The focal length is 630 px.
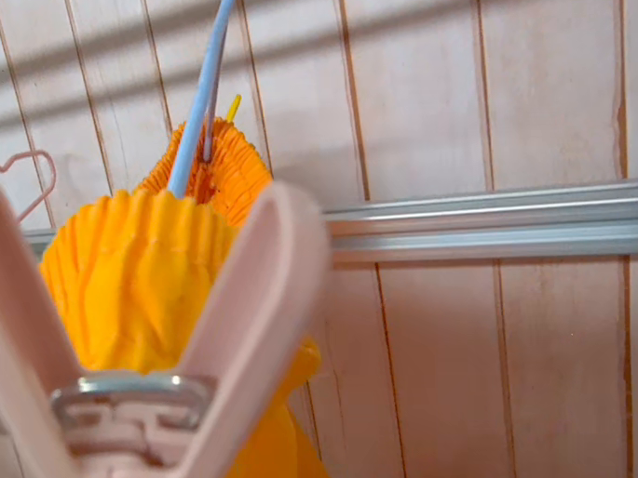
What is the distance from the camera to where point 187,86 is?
18.21 inches

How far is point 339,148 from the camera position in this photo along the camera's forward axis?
45.3cm

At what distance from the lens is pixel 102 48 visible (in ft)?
1.534

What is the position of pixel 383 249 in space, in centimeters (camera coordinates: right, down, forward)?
(3.5, 0.6, 43.4)

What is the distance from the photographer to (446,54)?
42.0 centimetres

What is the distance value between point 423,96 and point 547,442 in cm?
23.9

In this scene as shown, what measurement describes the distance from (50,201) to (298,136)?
23.7 cm

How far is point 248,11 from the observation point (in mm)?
435

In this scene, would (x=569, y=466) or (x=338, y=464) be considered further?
(x=338, y=464)

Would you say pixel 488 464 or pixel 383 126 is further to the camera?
pixel 488 464

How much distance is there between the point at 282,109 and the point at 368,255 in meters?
0.112

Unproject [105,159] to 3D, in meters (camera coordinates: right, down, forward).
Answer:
(-0.179, -0.063, 0.500)

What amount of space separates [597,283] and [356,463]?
221 mm

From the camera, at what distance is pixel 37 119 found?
0.503m

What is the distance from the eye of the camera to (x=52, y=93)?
49.1 cm

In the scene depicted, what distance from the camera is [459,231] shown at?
0.424 m

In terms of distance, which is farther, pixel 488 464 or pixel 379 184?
pixel 488 464

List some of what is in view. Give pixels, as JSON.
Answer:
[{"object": "pale pink clothespin", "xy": [18, 314]}]
